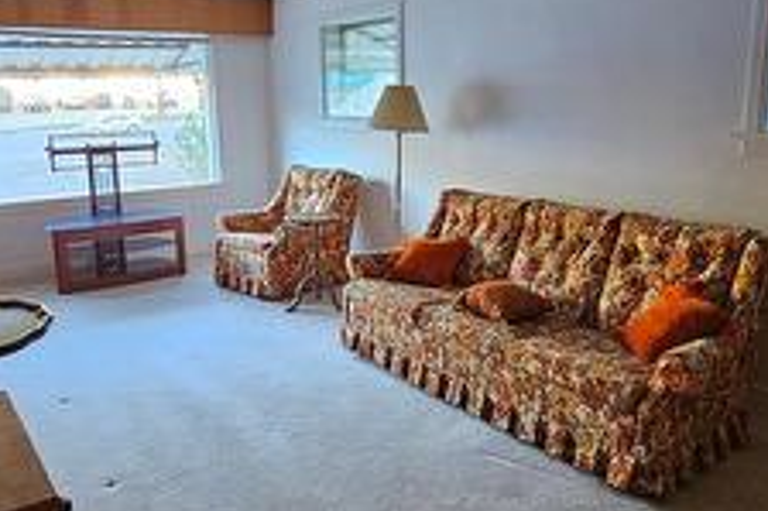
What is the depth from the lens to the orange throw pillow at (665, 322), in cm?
248.6
